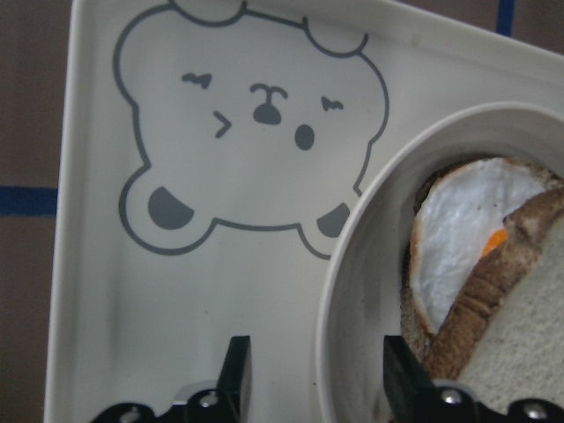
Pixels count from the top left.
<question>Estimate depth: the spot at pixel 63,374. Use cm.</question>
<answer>14.2</answer>
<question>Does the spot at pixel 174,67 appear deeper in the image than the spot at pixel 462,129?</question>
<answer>No</answer>
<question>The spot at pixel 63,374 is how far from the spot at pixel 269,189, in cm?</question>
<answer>10.0</answer>
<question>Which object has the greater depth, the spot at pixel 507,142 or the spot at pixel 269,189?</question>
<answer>spot at pixel 507,142</answer>
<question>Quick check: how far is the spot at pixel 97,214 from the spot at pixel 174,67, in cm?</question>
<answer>6.2</answer>
